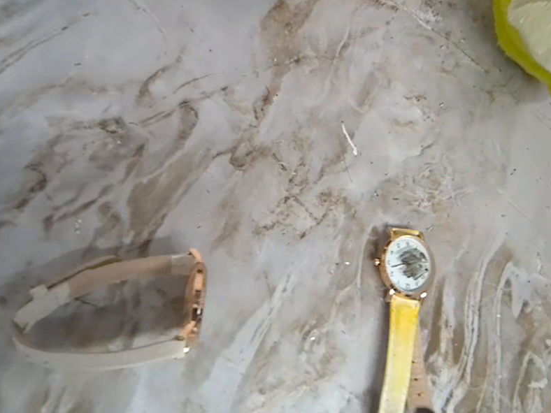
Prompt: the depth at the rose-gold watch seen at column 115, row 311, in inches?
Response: From the lens, the rose-gold watch seen at column 115, row 311 is about 8.1in away.

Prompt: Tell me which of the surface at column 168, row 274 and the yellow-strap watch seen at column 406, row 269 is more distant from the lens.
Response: Of the surface at column 168, row 274 and the yellow-strap watch seen at column 406, row 269, the camera is farther from the yellow-strap watch seen at column 406, row 269.

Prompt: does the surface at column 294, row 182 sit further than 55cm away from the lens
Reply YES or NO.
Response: NO

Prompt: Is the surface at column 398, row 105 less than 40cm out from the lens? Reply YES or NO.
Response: YES

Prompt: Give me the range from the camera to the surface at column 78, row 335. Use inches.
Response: The camera sees the surface at column 78, row 335 at a depth of 7.8in.

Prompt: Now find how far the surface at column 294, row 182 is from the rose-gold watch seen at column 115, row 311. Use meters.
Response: The distance of the rose-gold watch seen at column 115, row 311 from the surface at column 294, row 182 is about 0.100m.

